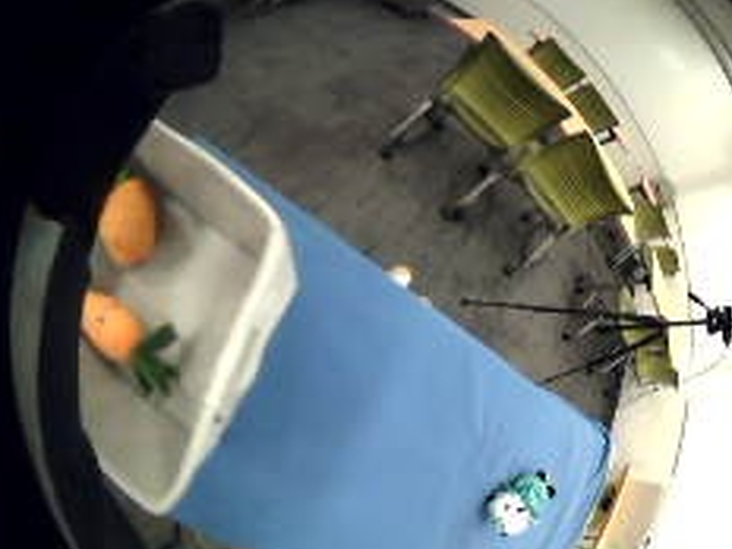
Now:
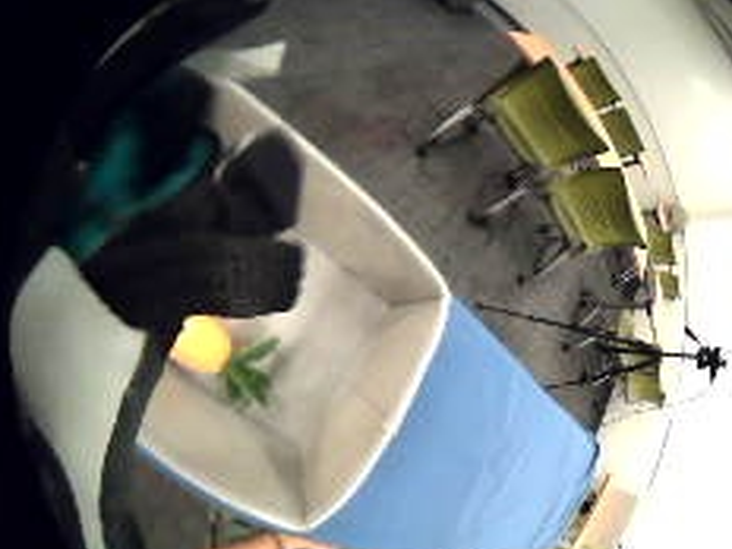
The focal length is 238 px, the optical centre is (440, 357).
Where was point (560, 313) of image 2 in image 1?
[554, 300]
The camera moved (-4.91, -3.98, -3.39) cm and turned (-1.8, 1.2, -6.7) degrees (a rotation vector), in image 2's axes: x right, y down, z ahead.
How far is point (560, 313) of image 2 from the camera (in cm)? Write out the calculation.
Match in image 1: (554, 300)
Lens distortion: too large to triangulate
Depth by eye ≈ 153.1 cm
